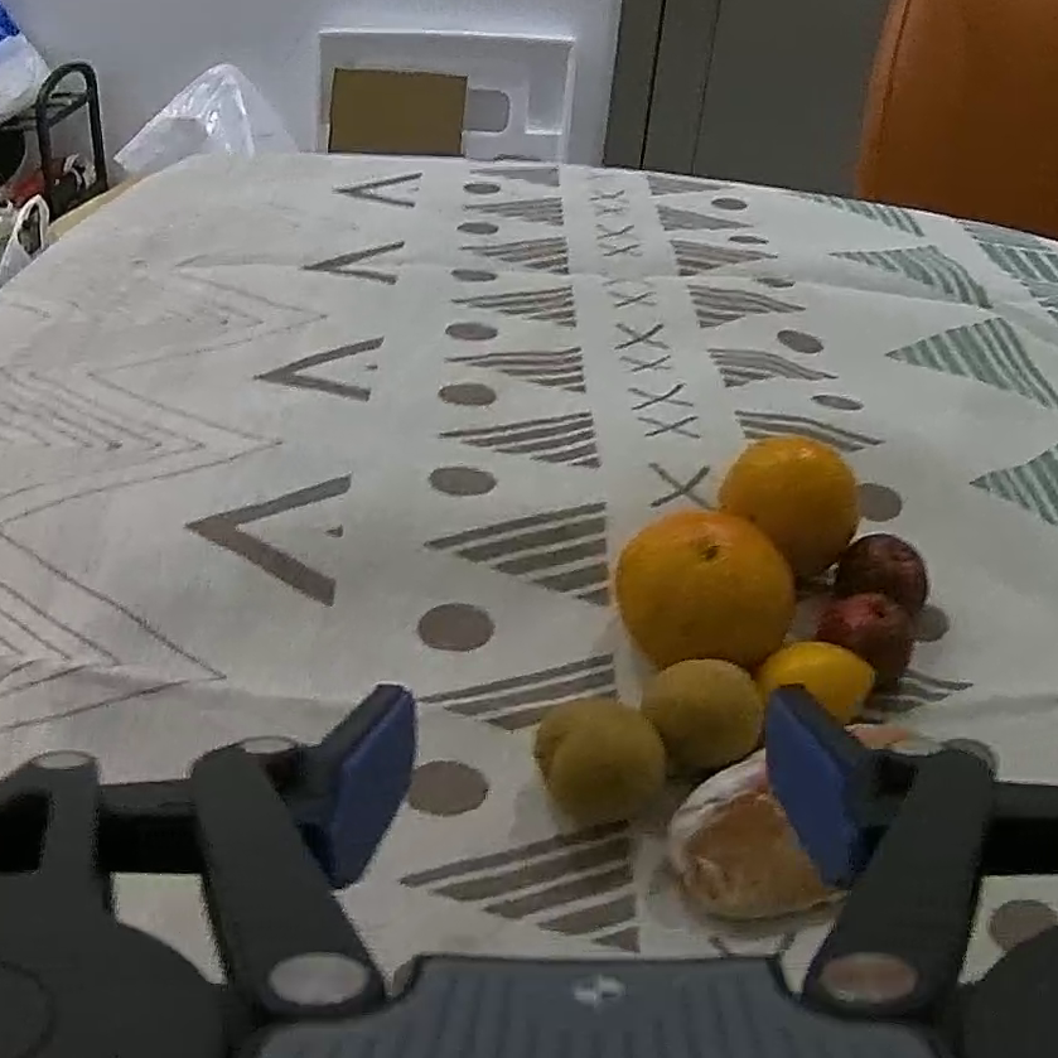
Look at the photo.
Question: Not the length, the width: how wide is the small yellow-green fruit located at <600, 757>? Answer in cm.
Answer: 2.7 centimeters

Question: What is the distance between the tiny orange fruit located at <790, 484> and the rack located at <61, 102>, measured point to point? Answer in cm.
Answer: 178.3 centimeters

